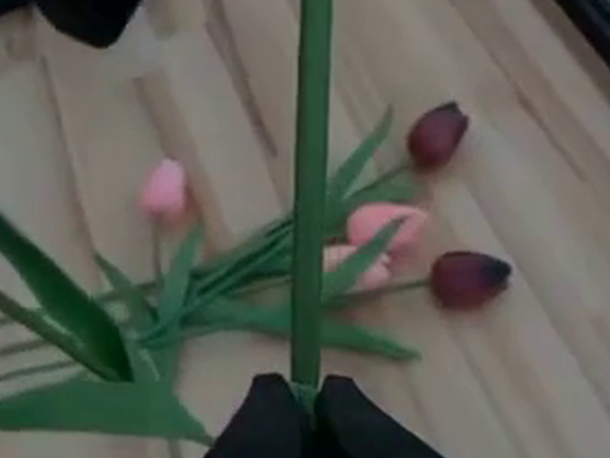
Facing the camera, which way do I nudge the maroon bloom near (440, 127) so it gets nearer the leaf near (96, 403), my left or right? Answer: Right
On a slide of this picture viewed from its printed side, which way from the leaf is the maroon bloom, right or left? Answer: Right
